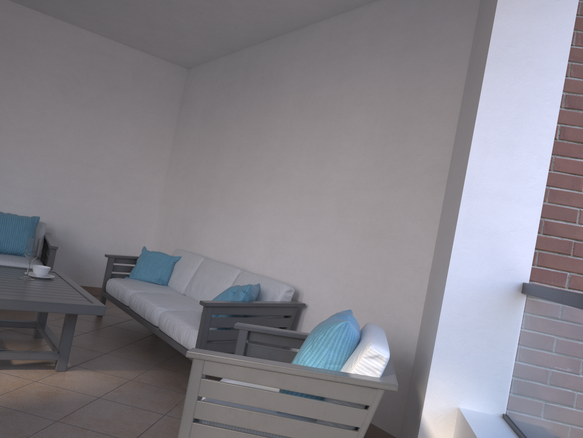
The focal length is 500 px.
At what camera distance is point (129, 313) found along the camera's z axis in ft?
13.8

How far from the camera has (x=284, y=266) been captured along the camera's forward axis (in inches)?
157

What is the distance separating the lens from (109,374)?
10.8ft

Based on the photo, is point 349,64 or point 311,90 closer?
point 349,64

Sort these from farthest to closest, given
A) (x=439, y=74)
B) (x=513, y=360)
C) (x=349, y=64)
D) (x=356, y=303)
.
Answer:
(x=349, y=64) → (x=356, y=303) → (x=439, y=74) → (x=513, y=360)

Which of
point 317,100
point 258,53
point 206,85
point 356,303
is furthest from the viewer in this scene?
point 206,85

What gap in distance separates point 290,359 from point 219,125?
326 cm

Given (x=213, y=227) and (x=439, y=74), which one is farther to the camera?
(x=213, y=227)

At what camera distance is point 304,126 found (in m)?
4.11

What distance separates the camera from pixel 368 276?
128 inches

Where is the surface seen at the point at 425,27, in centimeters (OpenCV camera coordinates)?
(86, -123, 324)

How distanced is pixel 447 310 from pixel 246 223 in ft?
8.37

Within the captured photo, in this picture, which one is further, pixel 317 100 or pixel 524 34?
pixel 317 100

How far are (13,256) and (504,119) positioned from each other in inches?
175

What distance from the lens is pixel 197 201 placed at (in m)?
5.42

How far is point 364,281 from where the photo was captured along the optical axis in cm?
328

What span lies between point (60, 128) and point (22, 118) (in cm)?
37

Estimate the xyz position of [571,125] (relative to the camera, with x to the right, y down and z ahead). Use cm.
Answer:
(126, -42, 227)

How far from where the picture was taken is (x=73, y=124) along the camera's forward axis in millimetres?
5560

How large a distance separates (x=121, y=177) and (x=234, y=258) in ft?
6.99

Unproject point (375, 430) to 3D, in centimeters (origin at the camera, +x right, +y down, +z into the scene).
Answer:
(50, 125, 299)

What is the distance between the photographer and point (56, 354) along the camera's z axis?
3.14 meters

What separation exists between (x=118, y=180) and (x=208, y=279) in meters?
2.24
